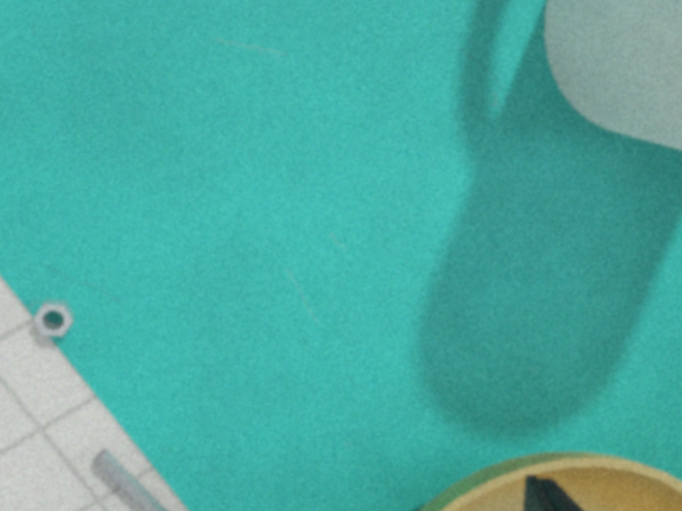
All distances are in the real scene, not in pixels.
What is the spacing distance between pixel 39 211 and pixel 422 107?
0.12 meters

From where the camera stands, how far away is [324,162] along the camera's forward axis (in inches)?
9.62

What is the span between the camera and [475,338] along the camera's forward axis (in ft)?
0.89

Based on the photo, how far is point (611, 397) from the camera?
11.35 inches

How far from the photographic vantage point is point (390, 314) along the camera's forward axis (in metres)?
0.26

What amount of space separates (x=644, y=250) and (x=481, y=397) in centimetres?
7.4

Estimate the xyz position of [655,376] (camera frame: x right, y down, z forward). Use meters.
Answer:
(0.112, 0.043, 0.289)

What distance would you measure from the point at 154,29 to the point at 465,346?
141 millimetres

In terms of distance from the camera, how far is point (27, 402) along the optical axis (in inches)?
9.80

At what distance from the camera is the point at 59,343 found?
245 millimetres

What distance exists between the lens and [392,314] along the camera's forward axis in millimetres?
263

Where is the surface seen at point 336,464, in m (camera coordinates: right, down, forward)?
(-0.001, 0.071, 0.275)

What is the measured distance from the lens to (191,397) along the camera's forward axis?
25.8 cm
